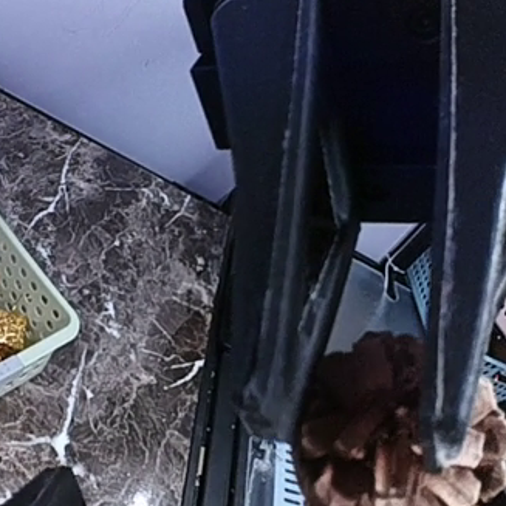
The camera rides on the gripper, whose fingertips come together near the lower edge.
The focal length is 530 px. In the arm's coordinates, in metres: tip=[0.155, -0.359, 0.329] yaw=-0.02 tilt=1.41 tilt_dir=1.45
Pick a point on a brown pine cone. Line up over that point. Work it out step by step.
Brown pine cone: pixel (401, 477)
Where the gripper would land: (276, 497)
Gap right in the picture ≈ 0.001 m
Gap up in the picture ≈ -0.010 m, ignoring height (the point only appears above the landing spot because of the viewpoint)
Picture right, in the arm's axes = (cos(yaw), sin(yaw)) = (cos(-0.02), sin(-0.02)) = (1.000, -0.020)
Picture up, in the arm's axes = (-sin(yaw), cos(yaw)) = (0.020, 1.000)
Move = gap right * picture right + gap up * picture up = 0.001 * (1.000, -0.020) + (-0.010) * (0.020, 1.000) = (0.001, -0.010) m
Goal = tip + move = (0.155, -0.359) + (0.001, -0.010) = (0.156, -0.369) m
Length of the move = sqrt(0.001^2 + (-0.010)^2) = 0.010 m
Lined up to begin with (within 0.02 m)? 0.010 < 0.02, so yes
